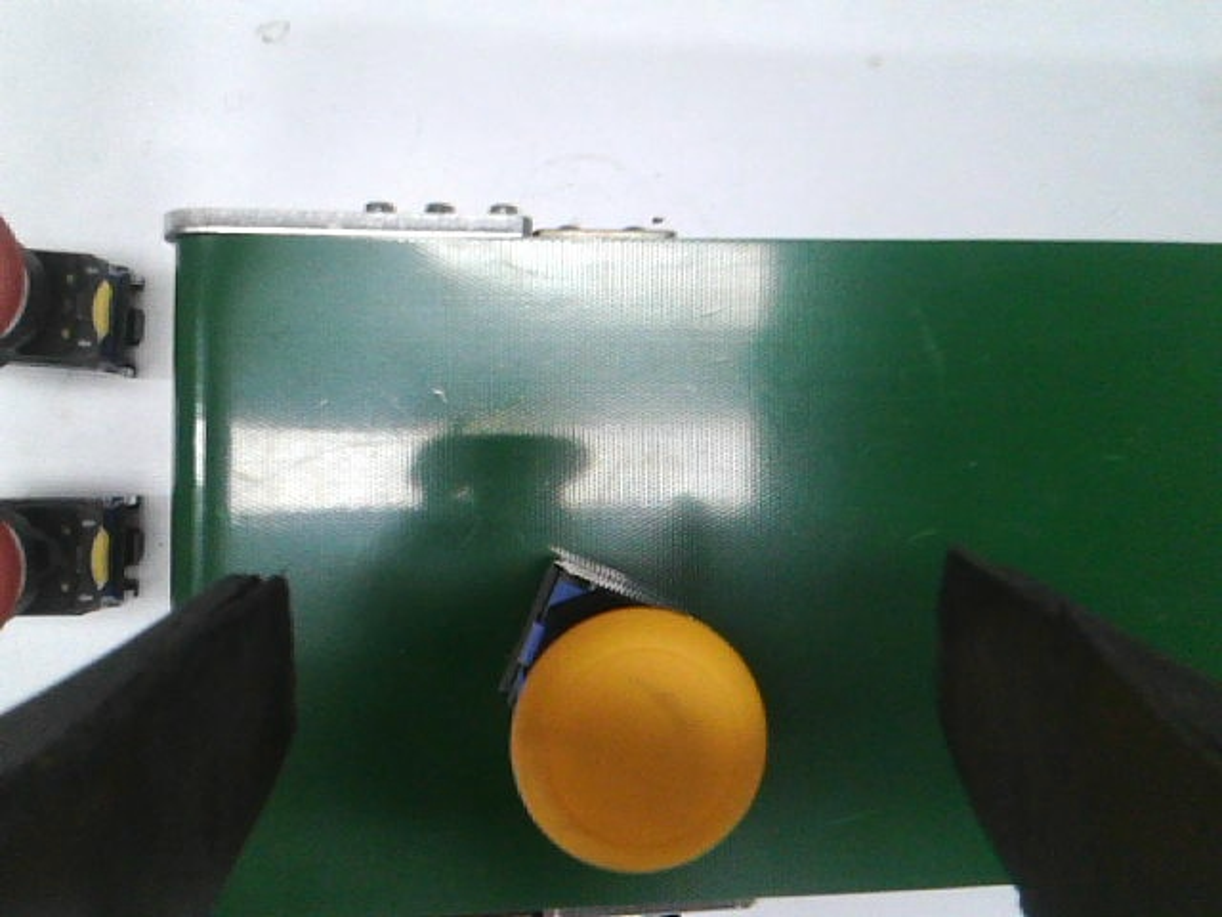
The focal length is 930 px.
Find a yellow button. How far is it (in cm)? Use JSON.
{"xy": [638, 744], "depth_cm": 13.3}
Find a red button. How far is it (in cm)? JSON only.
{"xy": [10, 253], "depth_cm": 19.7}
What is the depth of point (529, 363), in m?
0.211
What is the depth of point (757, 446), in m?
0.215
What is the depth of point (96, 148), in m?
0.268
